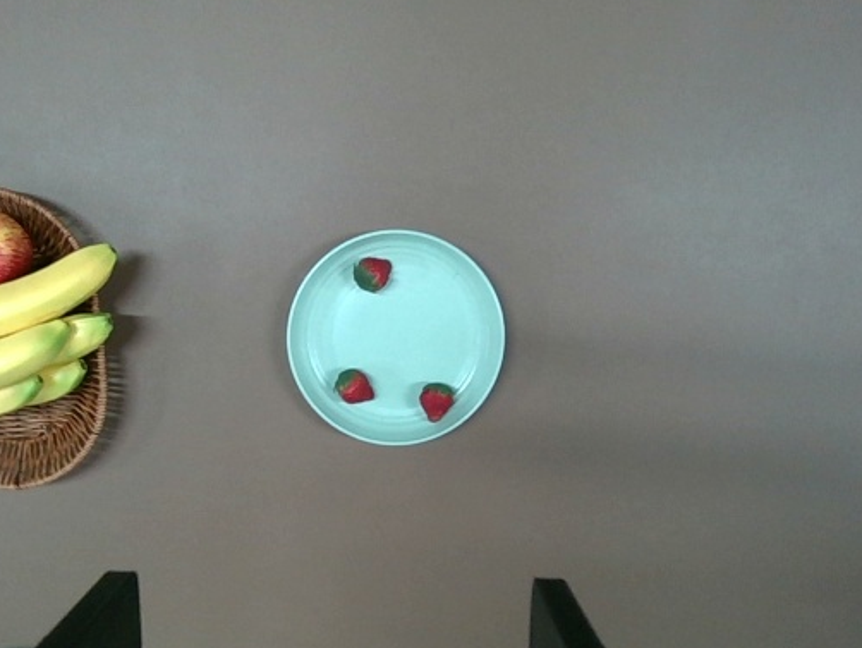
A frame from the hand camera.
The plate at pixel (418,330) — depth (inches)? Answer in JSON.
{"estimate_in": 24.7}
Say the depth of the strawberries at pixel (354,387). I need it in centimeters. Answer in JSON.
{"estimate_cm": 61.4}
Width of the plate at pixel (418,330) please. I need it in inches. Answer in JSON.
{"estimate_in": 7.9}
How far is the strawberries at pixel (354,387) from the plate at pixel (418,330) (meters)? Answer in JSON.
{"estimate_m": 0.080}
